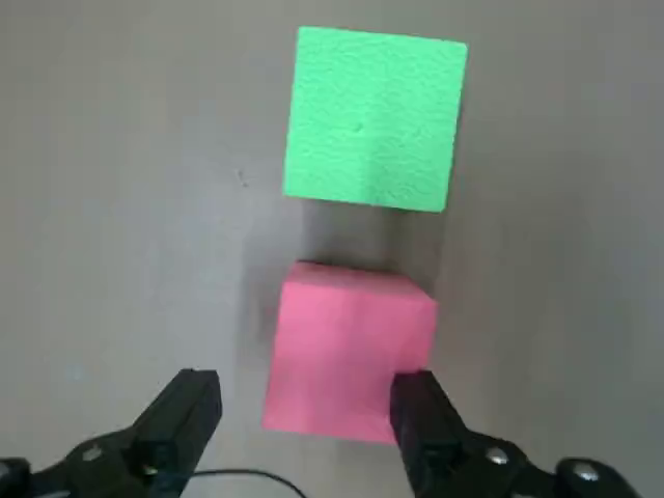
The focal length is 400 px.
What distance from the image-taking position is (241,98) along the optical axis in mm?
202

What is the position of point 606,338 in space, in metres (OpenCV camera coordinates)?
(0.143, 0.045, 0.209)

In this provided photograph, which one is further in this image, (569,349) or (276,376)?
(569,349)

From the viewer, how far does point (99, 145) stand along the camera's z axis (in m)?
0.206

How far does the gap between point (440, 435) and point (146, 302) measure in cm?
17.1

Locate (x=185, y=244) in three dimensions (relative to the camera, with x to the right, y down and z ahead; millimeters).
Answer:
(-79, -5, 210)

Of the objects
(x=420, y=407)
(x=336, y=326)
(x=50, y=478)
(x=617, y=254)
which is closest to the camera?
(x=50, y=478)

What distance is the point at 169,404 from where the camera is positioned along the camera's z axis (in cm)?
11.2

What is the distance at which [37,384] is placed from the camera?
0.723ft

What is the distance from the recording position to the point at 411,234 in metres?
0.207

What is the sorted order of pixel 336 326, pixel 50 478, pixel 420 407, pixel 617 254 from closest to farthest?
1. pixel 50 478
2. pixel 420 407
3. pixel 336 326
4. pixel 617 254

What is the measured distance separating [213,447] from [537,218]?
21.3 centimetres

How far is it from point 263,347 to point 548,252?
6.18 inches

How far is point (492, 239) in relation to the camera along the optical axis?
206 millimetres

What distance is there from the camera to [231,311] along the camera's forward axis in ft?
0.700

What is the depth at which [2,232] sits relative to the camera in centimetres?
21.2

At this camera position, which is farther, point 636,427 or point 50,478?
point 636,427

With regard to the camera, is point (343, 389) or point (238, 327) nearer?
point (343, 389)

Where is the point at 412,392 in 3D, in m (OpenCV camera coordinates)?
(0.024, 0.043, 0.125)

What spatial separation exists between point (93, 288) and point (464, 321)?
0.198m

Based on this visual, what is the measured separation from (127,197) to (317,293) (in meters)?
0.132

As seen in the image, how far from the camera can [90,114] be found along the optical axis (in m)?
0.205
